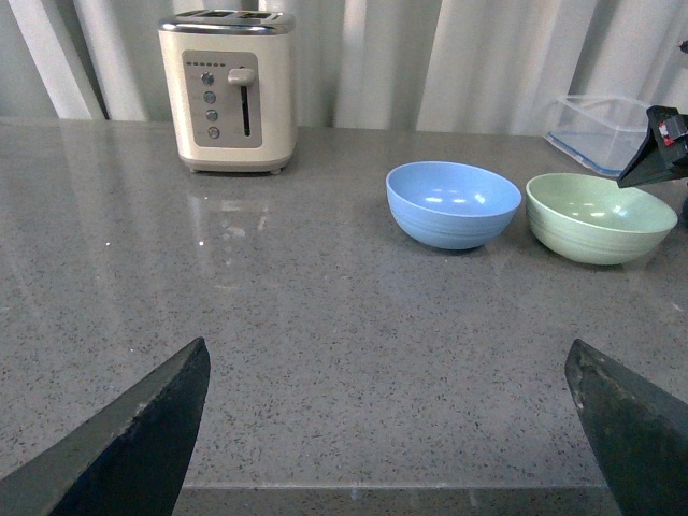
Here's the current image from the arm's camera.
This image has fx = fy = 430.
**At which pixel can you see a toaster, and how far away, in inches? It may not be in the frame, in which case answer "null".**
column 228, row 92, 19in

